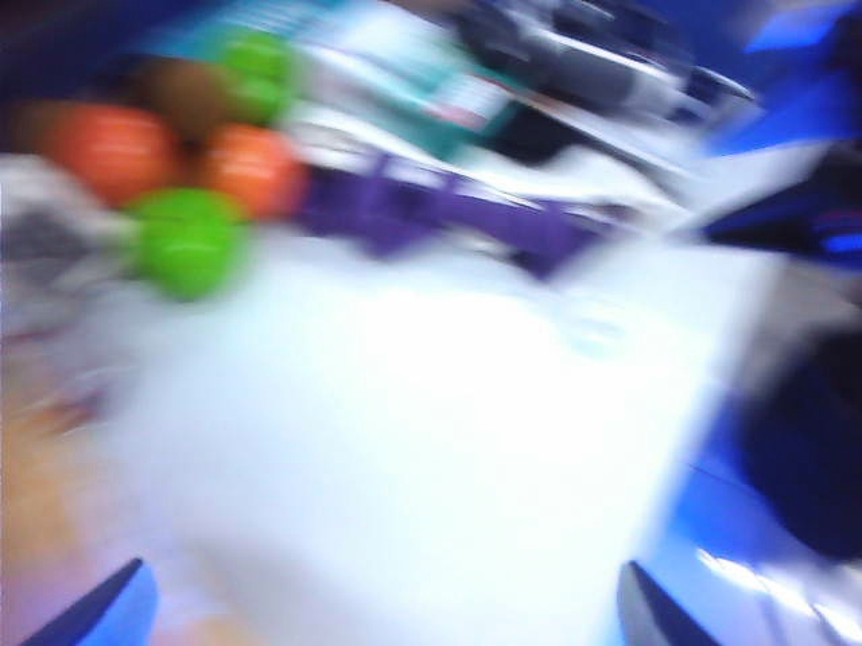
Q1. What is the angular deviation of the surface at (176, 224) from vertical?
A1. ~73 deg

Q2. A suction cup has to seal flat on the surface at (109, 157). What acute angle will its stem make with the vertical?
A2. ~48 deg

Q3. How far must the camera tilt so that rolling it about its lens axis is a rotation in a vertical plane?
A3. ~54 deg

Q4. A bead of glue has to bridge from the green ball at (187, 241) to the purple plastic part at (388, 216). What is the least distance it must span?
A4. ~0.042 metres

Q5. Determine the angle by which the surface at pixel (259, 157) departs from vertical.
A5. ~43 deg

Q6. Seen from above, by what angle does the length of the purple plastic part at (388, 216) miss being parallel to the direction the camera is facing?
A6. ~82 deg

